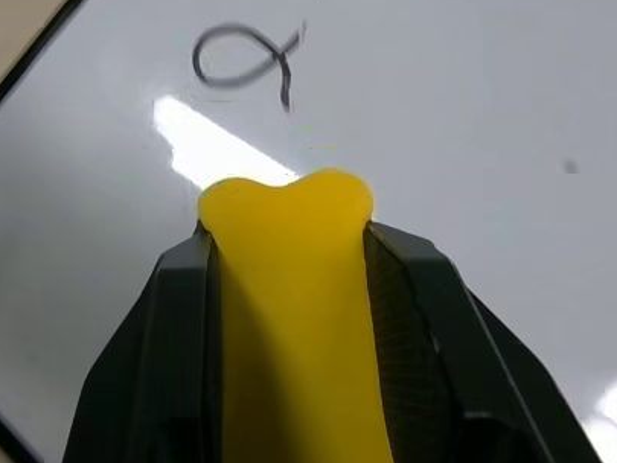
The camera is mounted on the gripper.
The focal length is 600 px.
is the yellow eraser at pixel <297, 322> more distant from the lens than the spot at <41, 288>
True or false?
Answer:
false
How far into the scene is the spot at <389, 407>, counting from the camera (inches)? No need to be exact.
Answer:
3 in
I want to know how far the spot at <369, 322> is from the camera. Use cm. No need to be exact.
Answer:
9 cm
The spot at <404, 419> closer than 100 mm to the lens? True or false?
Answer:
true
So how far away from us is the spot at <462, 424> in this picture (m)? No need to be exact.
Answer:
0.06 m
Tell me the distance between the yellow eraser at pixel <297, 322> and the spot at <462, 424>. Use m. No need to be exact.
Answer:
0.03 m
